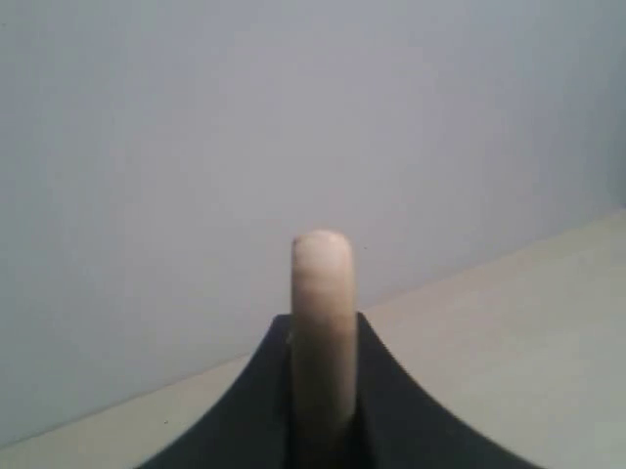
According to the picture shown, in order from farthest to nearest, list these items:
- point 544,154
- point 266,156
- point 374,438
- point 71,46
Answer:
point 544,154
point 266,156
point 71,46
point 374,438

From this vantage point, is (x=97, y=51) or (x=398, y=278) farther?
(x=398, y=278)

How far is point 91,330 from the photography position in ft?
1.785

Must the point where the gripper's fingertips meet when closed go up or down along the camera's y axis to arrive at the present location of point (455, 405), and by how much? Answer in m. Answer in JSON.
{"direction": "down", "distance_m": 0.139}

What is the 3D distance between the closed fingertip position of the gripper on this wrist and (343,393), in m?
0.037

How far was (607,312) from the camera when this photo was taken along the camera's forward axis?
0.492 metres

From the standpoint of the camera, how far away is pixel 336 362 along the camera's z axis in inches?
3.26

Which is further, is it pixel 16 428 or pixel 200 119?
pixel 16 428

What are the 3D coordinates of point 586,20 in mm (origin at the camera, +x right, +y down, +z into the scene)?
(298, -213, 528)

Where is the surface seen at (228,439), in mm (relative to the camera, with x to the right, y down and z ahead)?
(-12, 33, 71)

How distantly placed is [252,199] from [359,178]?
0.122m

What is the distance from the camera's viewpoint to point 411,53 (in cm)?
50.3

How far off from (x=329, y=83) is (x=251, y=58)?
8.2cm

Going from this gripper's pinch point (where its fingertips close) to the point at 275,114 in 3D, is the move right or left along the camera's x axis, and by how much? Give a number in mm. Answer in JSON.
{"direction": "left", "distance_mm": 39}

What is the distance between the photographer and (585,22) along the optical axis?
52.9 centimetres

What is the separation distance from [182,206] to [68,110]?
0.457 feet

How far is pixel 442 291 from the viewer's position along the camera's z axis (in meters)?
0.603

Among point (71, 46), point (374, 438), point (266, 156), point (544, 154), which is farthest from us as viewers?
point (544, 154)

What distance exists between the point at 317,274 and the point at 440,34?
482 millimetres

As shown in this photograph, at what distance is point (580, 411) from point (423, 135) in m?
0.304

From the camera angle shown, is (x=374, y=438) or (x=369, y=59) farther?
(x=369, y=59)

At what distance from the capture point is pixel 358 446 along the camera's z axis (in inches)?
3.27

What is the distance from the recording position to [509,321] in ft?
1.708

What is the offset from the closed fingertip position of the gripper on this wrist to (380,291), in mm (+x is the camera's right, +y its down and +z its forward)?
(85, 61, 483)

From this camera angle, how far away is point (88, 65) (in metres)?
0.450

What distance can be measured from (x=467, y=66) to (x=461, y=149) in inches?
3.61

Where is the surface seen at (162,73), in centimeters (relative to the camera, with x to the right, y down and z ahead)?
(-14.2, -13.6, 46.4)
